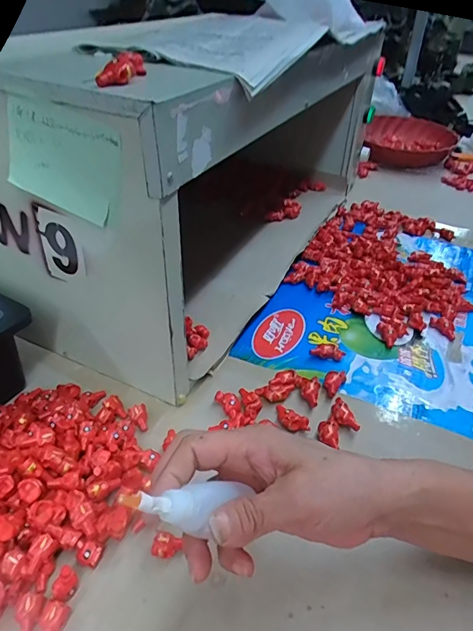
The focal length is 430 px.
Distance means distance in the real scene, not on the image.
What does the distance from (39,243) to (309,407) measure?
294 mm

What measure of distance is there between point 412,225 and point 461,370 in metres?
0.336

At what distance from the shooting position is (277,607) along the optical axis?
289 mm

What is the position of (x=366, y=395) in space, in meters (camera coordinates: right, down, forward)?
(0.132, 0.082, 0.443)

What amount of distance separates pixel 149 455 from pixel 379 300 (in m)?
0.344

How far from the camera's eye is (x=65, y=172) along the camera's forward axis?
32.2 cm

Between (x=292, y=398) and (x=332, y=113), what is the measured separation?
0.497m

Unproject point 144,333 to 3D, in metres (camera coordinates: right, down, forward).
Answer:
(-0.082, 0.016, 0.388)

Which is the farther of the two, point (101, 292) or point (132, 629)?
point (101, 292)

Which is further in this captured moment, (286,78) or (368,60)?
(368,60)

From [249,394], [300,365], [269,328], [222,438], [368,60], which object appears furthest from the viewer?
[368,60]

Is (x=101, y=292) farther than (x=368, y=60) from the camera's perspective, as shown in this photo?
No

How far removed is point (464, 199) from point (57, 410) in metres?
0.886

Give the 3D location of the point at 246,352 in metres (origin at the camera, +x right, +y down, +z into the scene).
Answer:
(0.011, 0.042, 0.489)

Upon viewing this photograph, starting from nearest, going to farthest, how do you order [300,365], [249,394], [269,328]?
[249,394], [300,365], [269,328]

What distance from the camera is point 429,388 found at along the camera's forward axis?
1.484ft

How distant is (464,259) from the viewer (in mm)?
661

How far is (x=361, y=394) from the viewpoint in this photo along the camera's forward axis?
444mm

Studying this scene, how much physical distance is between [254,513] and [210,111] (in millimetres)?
270

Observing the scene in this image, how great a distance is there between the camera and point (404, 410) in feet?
1.403

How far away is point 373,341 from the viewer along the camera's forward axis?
1.672 feet

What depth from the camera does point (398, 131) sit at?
3.840 ft

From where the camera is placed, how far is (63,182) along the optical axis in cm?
32.8
